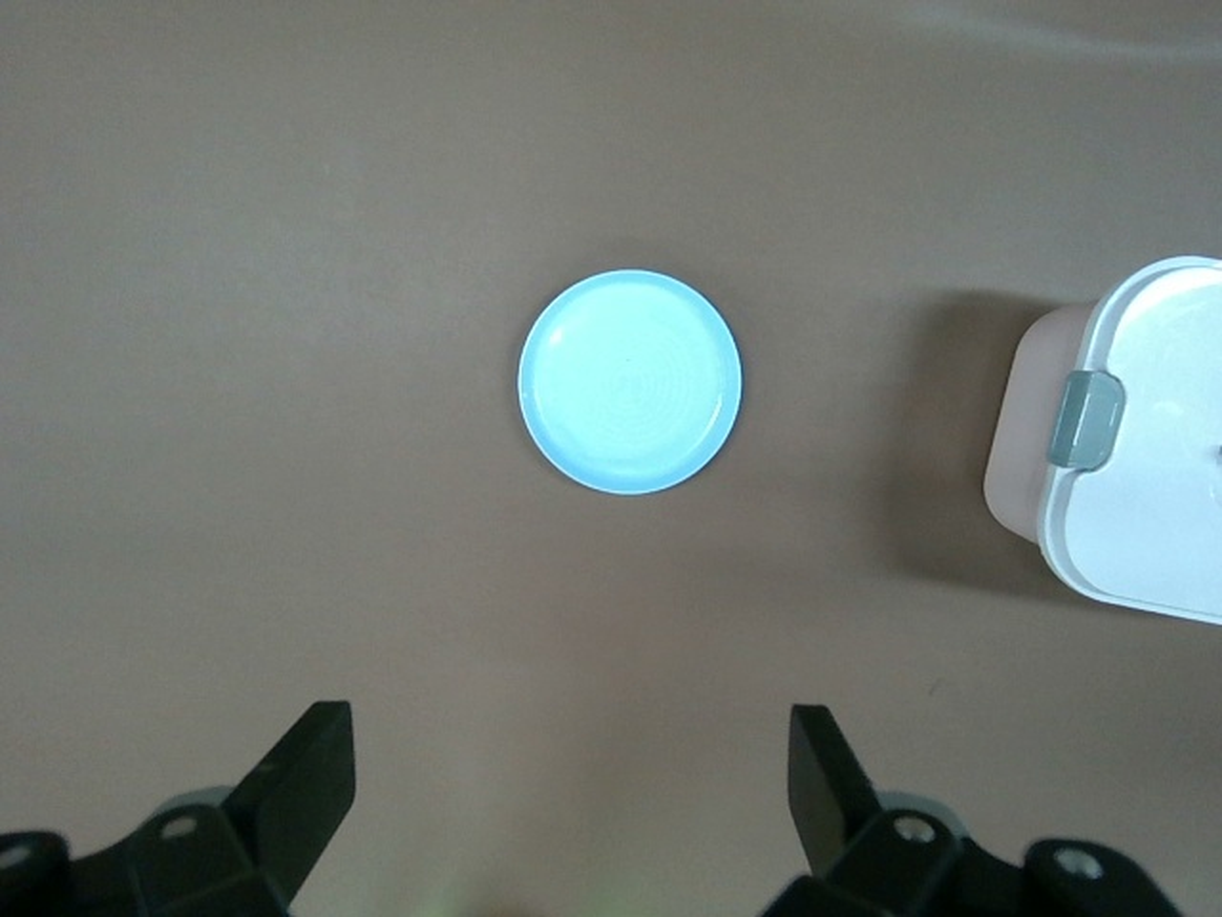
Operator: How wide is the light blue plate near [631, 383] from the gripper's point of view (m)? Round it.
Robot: 0.19 meters
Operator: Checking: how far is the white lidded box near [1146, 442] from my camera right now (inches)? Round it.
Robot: 19 inches
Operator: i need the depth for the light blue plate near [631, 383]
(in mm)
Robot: 627 millimeters
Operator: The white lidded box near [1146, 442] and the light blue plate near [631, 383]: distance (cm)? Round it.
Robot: 37 centimeters
